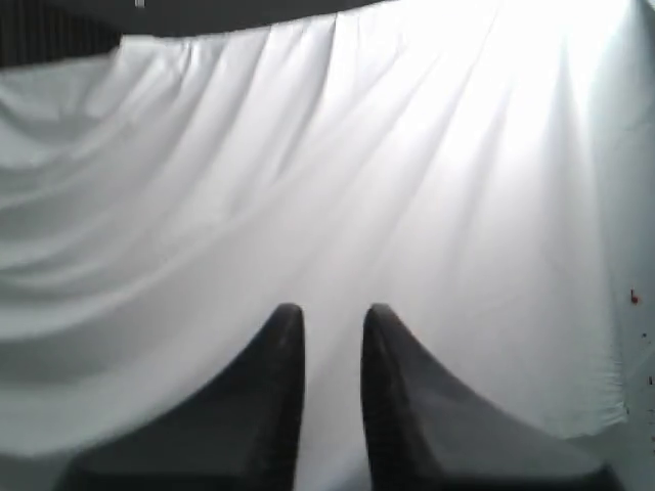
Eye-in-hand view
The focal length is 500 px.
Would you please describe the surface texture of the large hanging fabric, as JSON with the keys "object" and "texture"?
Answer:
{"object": "hanging fabric", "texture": "soft folds and creases"}
What's the 3D distance pixel (346, 71) to the white curtain at (338, 153)? In cm, please. Digits only.
Answer:
18
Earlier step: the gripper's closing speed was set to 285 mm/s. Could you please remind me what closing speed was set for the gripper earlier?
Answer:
285 mm/s
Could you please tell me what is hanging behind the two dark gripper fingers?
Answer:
A white cloth
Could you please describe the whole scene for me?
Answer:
A large white cloth hangs in loose folds across most of the view, with a dark area above it at the upper left. Two dark, blurry gripper fingers rise from the bottom edge. A pale surface with a few small dark or reddish marks is visible at the right edge.
